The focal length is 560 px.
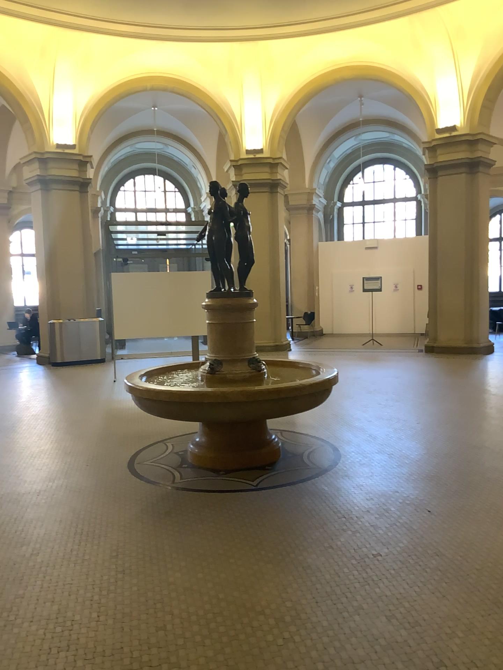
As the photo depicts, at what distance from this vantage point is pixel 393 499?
3.98 meters

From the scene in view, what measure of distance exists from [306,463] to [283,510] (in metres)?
1.01

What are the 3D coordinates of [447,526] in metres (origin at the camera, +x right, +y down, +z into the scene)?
(1.26, 1.26, 3.53)

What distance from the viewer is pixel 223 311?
4945mm

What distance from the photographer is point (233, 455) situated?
4.85 metres

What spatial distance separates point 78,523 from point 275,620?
5.51 ft

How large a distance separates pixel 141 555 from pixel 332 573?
112cm

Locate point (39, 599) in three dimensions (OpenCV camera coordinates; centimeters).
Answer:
(-108, 139, 283)

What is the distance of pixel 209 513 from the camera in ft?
12.6

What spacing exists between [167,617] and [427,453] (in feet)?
9.80

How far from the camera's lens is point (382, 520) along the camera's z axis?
12.0 ft

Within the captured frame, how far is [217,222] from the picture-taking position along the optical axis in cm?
492

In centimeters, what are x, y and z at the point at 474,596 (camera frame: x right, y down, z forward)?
(111, 133, 275)

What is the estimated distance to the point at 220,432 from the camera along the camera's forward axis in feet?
16.0

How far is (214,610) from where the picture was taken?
2697 mm

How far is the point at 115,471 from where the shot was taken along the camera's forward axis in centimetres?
477
